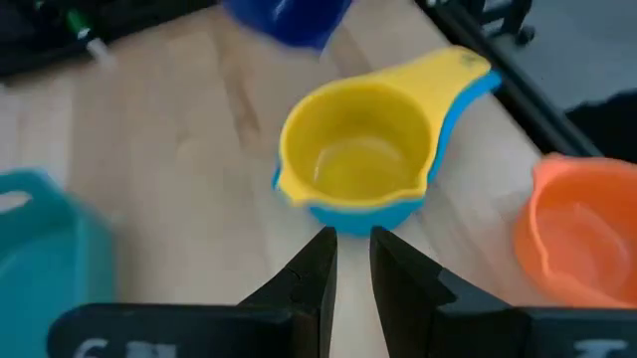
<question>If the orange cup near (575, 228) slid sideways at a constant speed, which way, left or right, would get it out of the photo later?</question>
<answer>left</answer>
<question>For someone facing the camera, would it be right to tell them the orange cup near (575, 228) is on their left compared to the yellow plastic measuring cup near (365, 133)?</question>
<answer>yes</answer>
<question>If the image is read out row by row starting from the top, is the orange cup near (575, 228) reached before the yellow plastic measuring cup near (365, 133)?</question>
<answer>no</answer>
